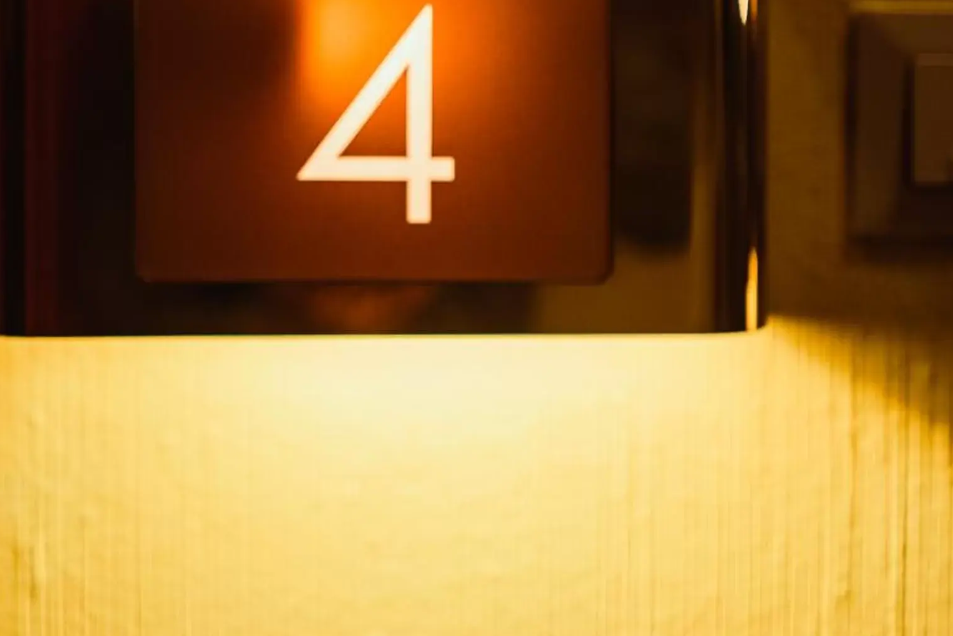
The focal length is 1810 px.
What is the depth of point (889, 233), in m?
0.66
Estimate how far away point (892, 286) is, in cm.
66.3
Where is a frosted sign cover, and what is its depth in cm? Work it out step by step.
Position in the image: (372, 113)
Edge pixels: (136, 113), (607, 113)
Span in the image = 607 - 136 = 471 px
Actual span ~ 15.5 cm
Depth = focal length * actual span / span in the image = 1810 * 15.5 / 471 = 59.6 cm
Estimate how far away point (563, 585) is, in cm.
66.0
